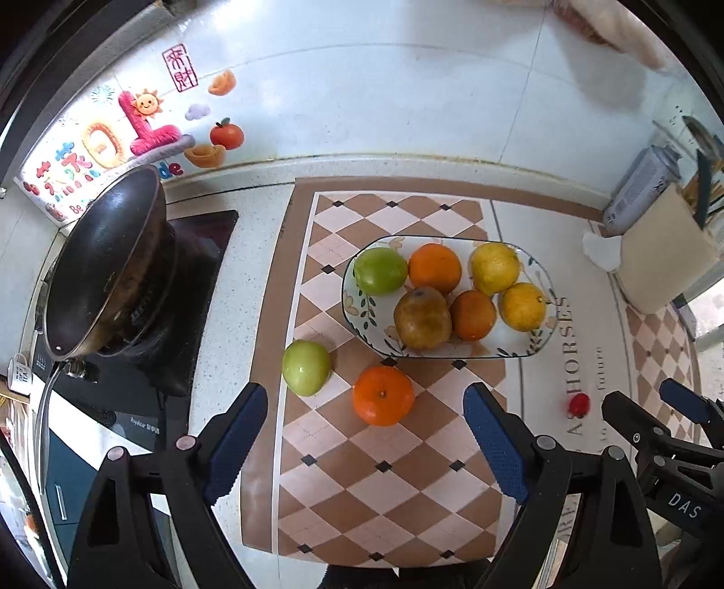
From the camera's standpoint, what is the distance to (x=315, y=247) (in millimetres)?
379

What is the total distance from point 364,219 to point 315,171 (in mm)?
127

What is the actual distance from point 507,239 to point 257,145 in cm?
42.1

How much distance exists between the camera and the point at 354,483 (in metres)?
0.26

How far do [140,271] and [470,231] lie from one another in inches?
17.25

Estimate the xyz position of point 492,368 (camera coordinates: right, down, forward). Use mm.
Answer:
(153, 72, 304)

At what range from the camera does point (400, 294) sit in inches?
13.23

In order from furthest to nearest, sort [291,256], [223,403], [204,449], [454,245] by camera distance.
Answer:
1. [291,256]
2. [454,245]
3. [223,403]
4. [204,449]

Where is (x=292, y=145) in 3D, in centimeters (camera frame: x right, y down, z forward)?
(-11.5, -25.8, 37.6)

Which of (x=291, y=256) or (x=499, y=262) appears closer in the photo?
(x=499, y=262)

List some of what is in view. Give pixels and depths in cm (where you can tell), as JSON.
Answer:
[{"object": "patterned oval plate", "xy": [358, 313], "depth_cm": 31.8}, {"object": "loose green apple", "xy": [307, 367], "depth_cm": 27.0}, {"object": "black wok", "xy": [107, 263]}, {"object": "paper roll", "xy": [665, 254]}, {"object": "loose orange", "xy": [383, 395], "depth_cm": 25.5}]

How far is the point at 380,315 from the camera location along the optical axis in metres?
0.33

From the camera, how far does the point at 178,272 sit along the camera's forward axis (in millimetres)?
373

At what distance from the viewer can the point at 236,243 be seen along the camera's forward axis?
39.2cm

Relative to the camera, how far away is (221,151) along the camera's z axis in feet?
1.22

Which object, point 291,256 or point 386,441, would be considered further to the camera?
point 291,256

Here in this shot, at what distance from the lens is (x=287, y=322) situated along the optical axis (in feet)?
1.11

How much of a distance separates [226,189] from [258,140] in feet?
0.41
